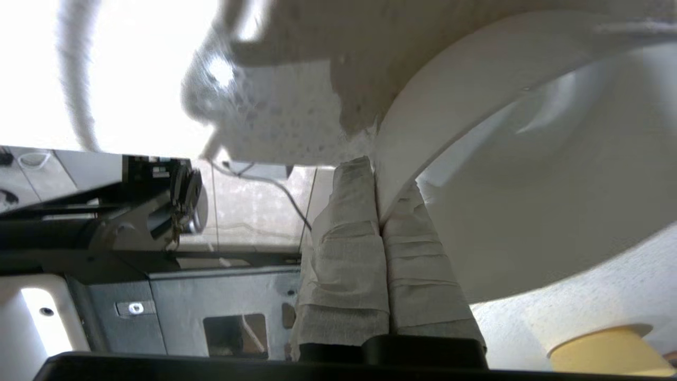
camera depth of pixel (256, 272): 27.5 cm
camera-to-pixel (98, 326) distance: 27.0 cm
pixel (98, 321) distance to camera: 26.9 cm
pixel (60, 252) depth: 28.5 cm
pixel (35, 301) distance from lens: 25.1 cm
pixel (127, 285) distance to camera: 26.2 cm
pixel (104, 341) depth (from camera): 27.5 cm
